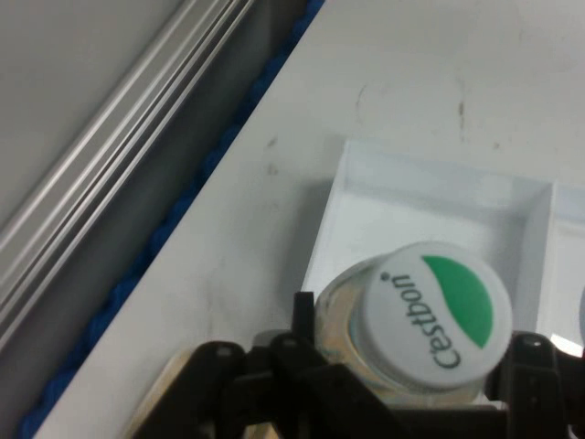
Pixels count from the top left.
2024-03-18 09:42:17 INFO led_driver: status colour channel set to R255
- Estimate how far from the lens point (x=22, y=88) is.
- 599 millimeters
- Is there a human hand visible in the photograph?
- No, no human hand is visible in the photograph.
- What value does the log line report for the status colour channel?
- The log line reports that the status colour channel was set to R255.
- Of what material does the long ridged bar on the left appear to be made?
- Metal, probably aluminium.
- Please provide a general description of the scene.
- A black gripper holds a bottle with a white and green cap above a white surface, beside a white compartmented container. A ridged silver bar runs diagonally along the left side, with a blue scalloped strip between it and the surface. The white surface bears several faint marks and scuffs.
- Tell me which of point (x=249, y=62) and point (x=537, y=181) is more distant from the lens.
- point (x=249, y=62)
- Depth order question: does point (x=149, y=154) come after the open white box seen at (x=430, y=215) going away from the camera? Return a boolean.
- true
